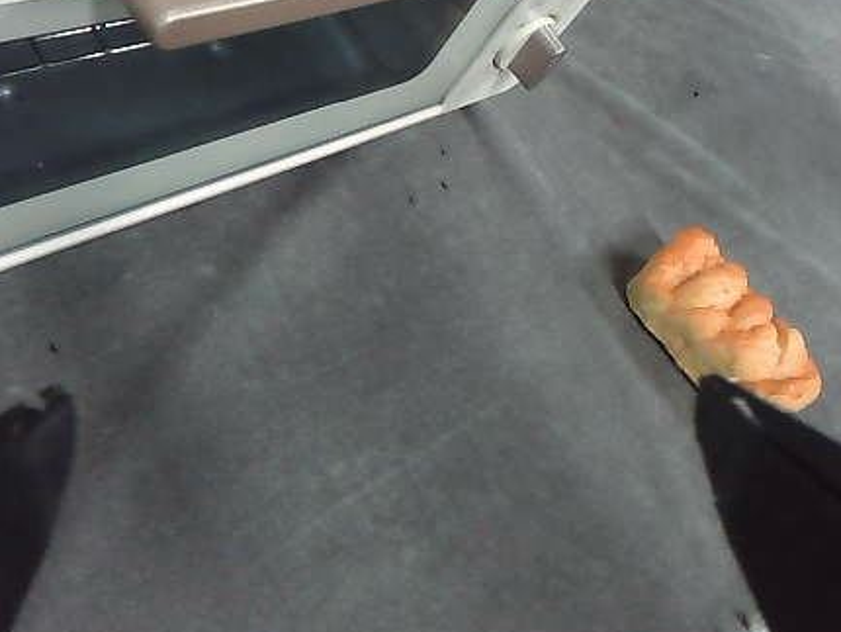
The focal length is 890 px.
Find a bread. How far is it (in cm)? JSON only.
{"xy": [693, 298], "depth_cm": 45.3}
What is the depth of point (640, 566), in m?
0.401
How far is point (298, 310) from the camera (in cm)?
39.9
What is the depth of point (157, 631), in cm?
30.8
